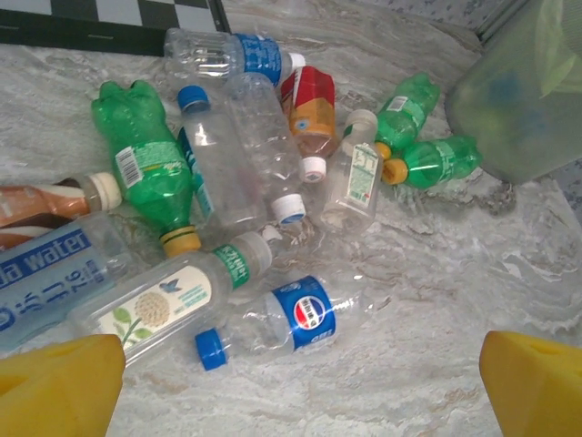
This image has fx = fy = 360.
If you cropped inward from the right edge of this photo, which would be cut off first, the blue-capped bottle at pixel <314, 309> or the green bottle at pixel <150, 167>? Format: JSON
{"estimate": "the blue-capped bottle"}

If the image were rotated by 180 degrees, would the green bottle at pixel <150, 167> lie to the left or right of the blue-capped bottle at pixel <314, 309>? Format: JSON
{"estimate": "right"}

Which side of the photo, top or bottom, should a crop start from so that the green bottle at pixel <150, 167> disappears before the blue-capped bottle at pixel <314, 309>? Format: JSON
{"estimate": "top"}

